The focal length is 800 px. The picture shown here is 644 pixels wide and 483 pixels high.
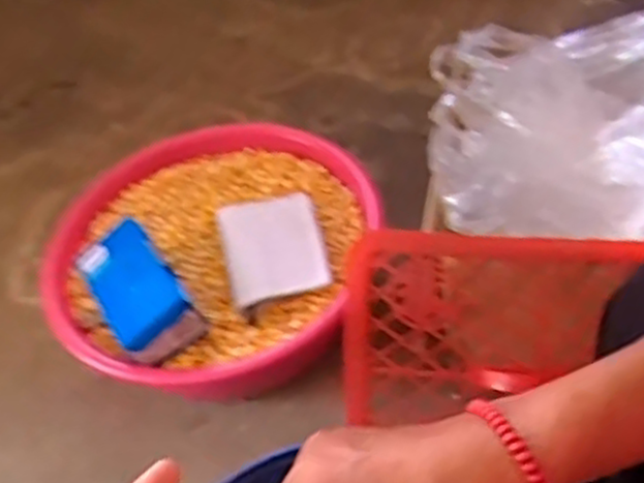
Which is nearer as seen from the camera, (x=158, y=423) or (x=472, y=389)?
(x=472, y=389)

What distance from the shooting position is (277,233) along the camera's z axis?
34.47 inches

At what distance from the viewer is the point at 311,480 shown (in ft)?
0.981

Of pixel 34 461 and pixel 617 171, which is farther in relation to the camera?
pixel 34 461

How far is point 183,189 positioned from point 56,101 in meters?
0.432

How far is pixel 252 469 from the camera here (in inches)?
21.36

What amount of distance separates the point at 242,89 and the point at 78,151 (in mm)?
262

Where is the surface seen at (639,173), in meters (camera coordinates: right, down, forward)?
(0.297, -0.064, 0.727)

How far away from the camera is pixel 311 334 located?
806 millimetres

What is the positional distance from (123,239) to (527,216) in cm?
41.0

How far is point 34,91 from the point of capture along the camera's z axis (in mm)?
1321

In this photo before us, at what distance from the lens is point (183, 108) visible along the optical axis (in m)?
1.270

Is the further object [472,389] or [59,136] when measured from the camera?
[59,136]

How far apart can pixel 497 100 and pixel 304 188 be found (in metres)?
0.251

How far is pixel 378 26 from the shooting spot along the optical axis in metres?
1.324

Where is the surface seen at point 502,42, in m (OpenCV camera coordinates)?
(0.194, -0.213, 0.840)

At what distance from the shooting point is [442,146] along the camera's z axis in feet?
2.426

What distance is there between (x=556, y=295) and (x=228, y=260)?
0.350 m

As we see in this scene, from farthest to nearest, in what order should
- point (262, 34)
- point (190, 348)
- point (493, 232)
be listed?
point (262, 34), point (190, 348), point (493, 232)

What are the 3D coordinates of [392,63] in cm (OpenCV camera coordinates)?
(11.3, -28.4, 126.9)

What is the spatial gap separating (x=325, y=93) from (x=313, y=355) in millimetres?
513

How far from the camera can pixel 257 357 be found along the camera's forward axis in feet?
2.628

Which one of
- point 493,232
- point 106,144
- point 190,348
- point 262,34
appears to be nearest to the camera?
point 493,232
